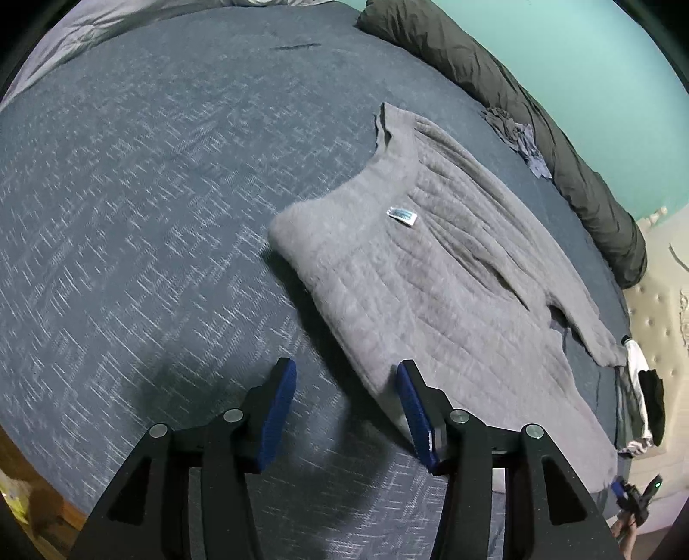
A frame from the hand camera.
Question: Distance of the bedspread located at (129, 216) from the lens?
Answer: About 4.5 inches from the camera.

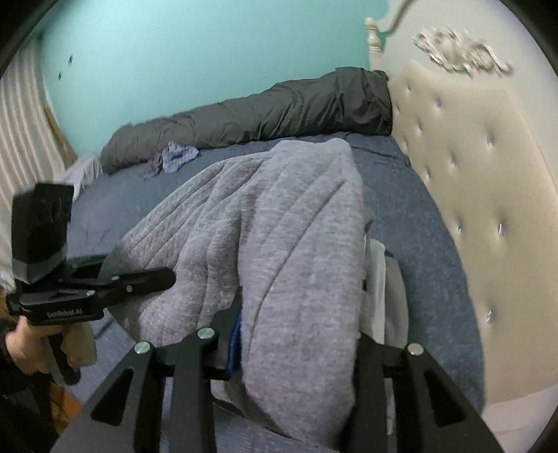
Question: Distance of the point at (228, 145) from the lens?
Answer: About 35.8 inches from the camera.

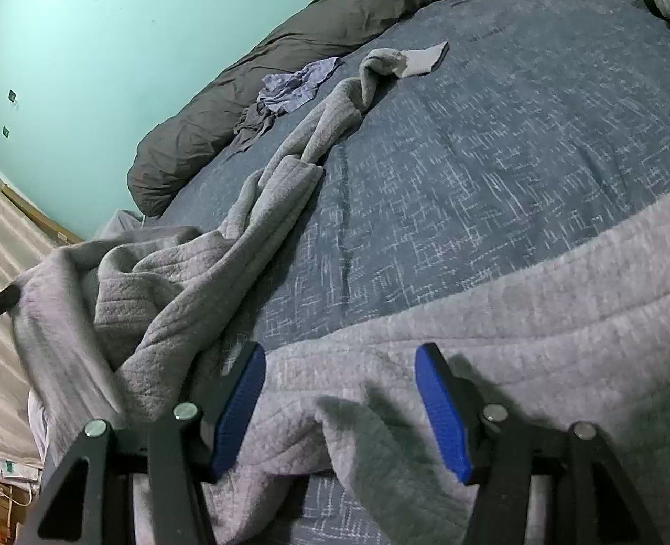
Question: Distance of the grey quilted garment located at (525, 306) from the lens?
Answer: About 3.7 inches from the camera.

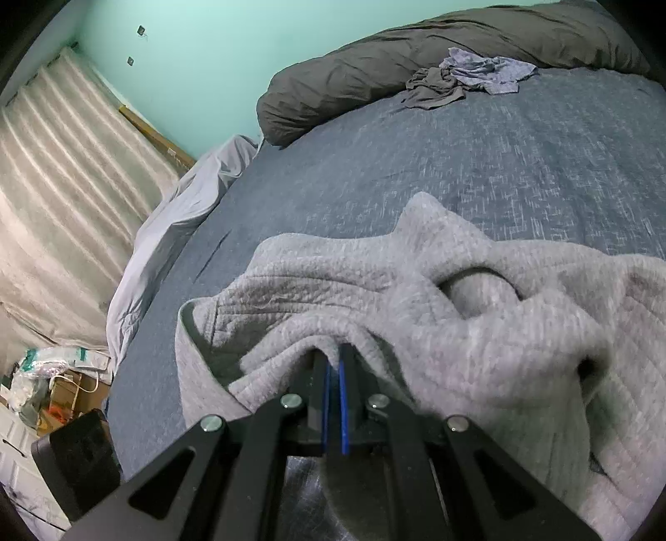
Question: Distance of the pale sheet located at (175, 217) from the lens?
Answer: About 31.8 inches from the camera.

